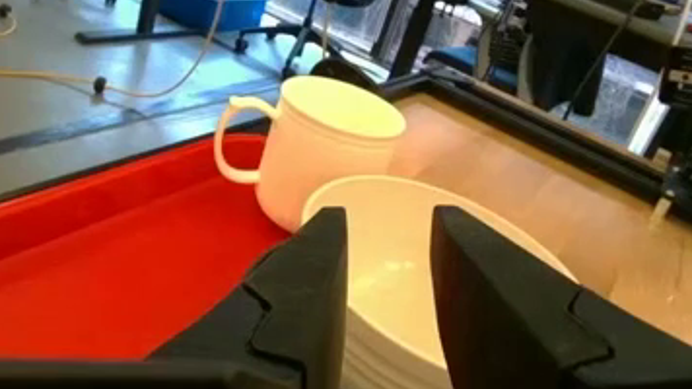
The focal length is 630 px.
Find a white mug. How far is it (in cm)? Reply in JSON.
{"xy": [335, 131], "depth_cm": 39.1}
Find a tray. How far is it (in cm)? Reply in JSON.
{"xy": [80, 269], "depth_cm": 34.6}
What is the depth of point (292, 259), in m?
0.082
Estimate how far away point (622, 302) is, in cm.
49.8
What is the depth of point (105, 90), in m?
2.589
